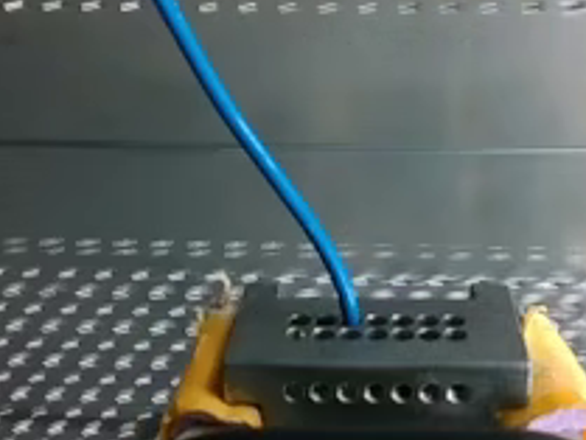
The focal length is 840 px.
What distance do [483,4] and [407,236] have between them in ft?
0.404

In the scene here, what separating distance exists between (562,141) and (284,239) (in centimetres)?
15.2

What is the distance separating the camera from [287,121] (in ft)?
1.428

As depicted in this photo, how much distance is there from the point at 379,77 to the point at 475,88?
4.8cm

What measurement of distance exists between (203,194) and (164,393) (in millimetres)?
117

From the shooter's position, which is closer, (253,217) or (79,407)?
(253,217)

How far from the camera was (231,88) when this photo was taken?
43.6cm

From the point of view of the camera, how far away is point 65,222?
0.465 meters

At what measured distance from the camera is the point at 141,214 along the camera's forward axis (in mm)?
457

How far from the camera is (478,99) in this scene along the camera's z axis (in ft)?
1.373

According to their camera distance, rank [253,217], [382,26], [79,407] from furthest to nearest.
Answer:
[79,407]
[253,217]
[382,26]

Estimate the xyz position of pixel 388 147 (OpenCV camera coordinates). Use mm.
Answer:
(49, -37, 430)

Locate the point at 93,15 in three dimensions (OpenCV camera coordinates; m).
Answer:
(-0.100, -0.103, 0.438)

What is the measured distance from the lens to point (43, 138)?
45.7 centimetres

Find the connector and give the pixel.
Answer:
[377,357]

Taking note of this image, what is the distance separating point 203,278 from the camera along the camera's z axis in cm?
46.0

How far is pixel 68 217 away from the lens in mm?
464

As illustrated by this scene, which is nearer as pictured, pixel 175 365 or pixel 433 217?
pixel 433 217
